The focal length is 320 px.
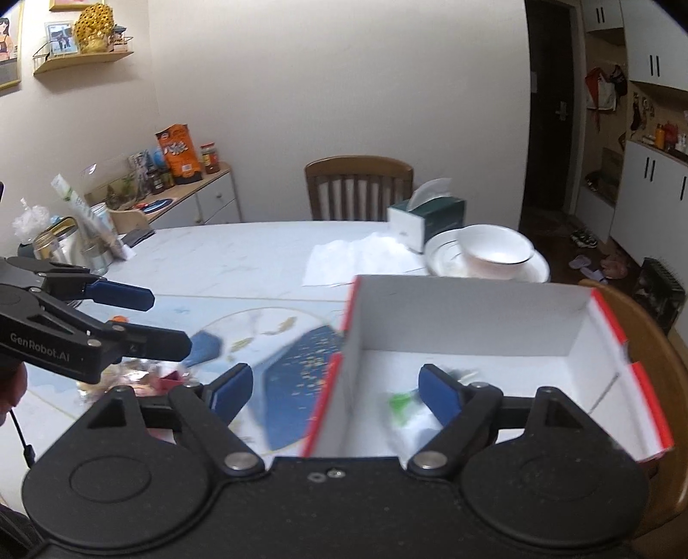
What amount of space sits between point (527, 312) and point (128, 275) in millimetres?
761

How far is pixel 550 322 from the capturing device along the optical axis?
1.025 feet

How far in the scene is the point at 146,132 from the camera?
1141 millimetres

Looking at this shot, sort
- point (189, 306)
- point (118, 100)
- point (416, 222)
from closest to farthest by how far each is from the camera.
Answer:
point (189, 306) → point (416, 222) → point (118, 100)

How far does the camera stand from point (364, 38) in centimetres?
93.6

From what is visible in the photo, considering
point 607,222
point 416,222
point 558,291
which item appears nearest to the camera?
point 558,291

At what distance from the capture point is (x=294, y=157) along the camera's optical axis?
1.272 metres

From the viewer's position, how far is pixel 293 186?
4.426 feet

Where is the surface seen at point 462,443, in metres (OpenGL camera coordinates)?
(0.028, -0.033, -0.061)

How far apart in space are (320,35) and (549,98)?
230.5 centimetres

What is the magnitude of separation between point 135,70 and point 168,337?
60.00 inches

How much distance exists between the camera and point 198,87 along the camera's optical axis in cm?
112.1

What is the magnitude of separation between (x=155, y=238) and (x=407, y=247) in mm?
676

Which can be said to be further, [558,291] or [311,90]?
[311,90]

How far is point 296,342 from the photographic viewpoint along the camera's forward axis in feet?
1.368

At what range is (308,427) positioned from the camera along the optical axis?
1.015 feet

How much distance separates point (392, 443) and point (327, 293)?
271 mm

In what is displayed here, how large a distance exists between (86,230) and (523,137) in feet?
5.024

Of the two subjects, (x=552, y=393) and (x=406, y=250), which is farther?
(x=406, y=250)

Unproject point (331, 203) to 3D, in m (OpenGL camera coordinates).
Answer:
(-0.023, 0.394, -1.352)

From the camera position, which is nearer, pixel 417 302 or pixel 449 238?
pixel 417 302

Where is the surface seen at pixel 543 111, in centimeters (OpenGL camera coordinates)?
(182.4, 161.2, -205.1)

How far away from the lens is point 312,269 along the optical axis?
0.563 metres
